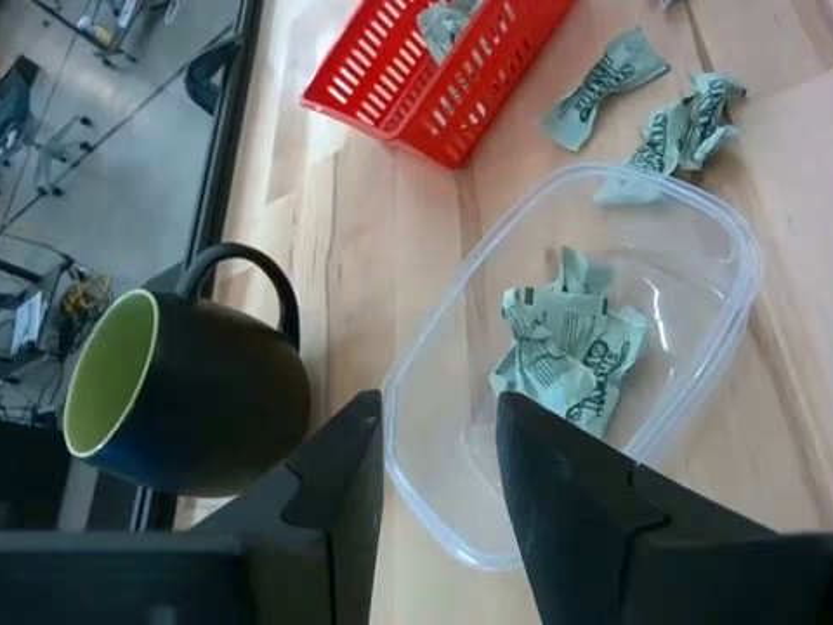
Q1. Which direction in the image should the mug move to be in line with the gripper? Say right or left.
A1. right

Q2. is the red basket near (x=426, y=106) left or right of the mug in this picture?
A2. right

Q3. Judging by the image, which way, down or up, should the mug go to reach the red basket near (x=426, y=106)?
A3. up

